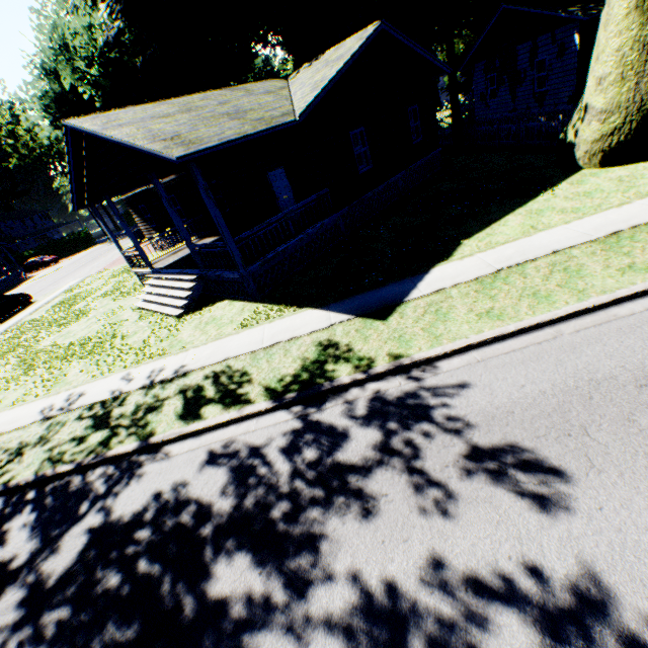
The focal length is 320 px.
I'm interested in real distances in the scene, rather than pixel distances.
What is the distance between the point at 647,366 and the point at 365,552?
4.42 metres

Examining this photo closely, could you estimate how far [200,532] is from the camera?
4.37 meters

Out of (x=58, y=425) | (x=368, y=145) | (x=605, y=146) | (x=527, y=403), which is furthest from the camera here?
(x=368, y=145)

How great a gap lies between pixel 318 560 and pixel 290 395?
2.77 metres

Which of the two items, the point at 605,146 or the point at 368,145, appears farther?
the point at 368,145

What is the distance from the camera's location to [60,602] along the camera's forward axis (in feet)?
13.6

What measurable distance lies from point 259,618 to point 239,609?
10.8 inches

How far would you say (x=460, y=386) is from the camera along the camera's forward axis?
507 cm

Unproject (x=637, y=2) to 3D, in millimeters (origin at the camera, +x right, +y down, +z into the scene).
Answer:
(8629, -8852, 8922)

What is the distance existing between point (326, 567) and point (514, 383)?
140 inches

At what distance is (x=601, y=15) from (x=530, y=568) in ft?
50.0

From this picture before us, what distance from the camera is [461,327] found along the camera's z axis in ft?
19.9

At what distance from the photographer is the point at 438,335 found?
240 inches

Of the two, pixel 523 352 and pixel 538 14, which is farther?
pixel 538 14

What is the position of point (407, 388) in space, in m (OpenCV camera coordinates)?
(1.39, 1.07, 5.39)

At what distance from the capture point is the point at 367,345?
6.53 metres

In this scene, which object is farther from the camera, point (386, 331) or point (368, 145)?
point (368, 145)

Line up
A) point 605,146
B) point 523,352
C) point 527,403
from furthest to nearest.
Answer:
point 605,146 > point 523,352 > point 527,403

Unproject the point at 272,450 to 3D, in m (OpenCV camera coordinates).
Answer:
(-0.82, 2.02, 5.18)

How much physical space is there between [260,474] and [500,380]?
3.89 meters

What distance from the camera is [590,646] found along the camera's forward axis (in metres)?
2.51

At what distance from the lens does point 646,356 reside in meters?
4.47

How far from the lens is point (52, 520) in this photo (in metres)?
5.39
